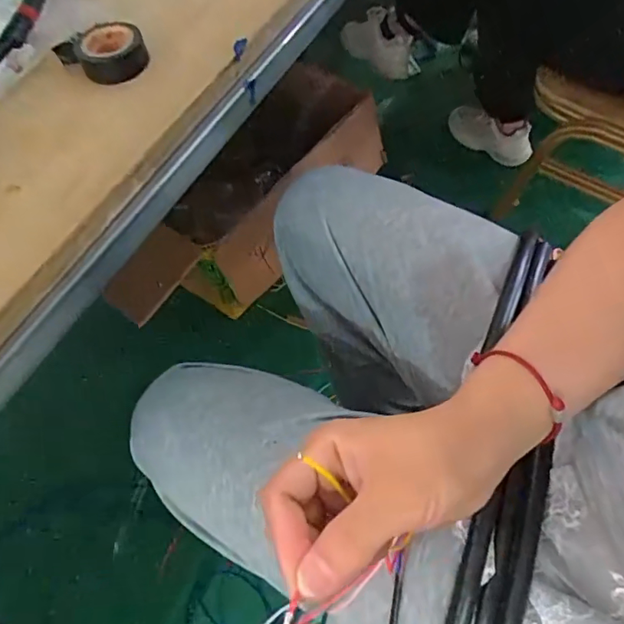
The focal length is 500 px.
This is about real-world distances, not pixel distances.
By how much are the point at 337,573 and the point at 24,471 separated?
2.560 ft

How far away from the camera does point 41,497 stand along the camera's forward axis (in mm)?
798

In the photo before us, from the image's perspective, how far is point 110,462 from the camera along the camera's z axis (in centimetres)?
89.6

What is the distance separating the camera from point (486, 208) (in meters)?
1.22

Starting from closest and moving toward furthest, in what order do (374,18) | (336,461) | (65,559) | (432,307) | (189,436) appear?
(336,461)
(189,436)
(432,307)
(65,559)
(374,18)

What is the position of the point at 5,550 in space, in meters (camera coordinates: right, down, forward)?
(-0.442, 0.345, 0.725)

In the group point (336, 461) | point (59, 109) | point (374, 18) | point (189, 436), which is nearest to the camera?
point (336, 461)

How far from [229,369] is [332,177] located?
21.6cm

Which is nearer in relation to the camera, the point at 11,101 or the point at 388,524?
the point at 388,524

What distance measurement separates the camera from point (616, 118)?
0.84 metres

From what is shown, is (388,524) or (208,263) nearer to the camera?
(388,524)

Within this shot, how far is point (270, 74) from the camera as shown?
1.295ft

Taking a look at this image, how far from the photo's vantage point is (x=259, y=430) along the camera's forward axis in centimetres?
36.9

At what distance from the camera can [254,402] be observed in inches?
15.78

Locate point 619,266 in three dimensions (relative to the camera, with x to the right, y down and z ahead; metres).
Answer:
(0.175, -0.026, 0.287)

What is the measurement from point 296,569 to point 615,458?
0.18 meters

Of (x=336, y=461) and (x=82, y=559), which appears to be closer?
(x=336, y=461)

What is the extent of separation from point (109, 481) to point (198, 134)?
723 millimetres

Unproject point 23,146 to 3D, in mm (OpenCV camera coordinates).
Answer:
(-179, -102, 311)

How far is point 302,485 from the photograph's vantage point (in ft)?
0.73

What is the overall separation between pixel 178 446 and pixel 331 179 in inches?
11.44

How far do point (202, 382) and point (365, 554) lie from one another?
0.827 feet

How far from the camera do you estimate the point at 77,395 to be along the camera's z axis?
89.4 centimetres
